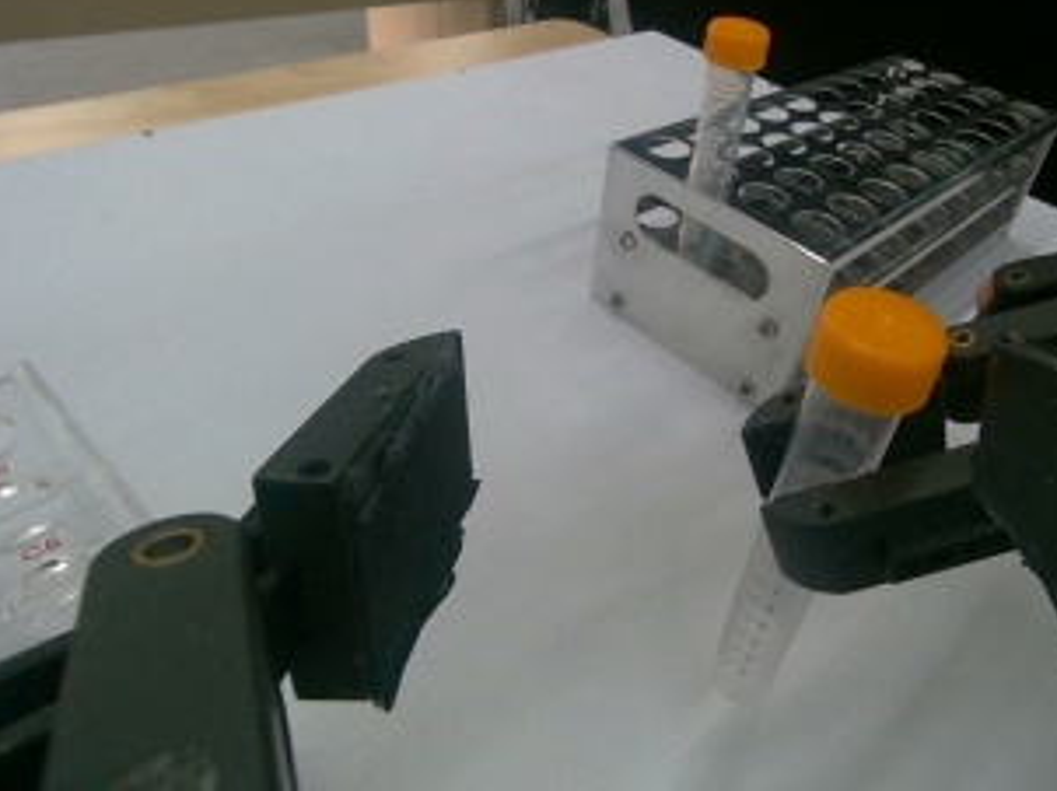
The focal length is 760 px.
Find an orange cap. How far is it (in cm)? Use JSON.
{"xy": [876, 344], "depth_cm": 11.8}
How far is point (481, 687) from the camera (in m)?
0.20
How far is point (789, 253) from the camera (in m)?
0.26
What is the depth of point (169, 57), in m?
2.02
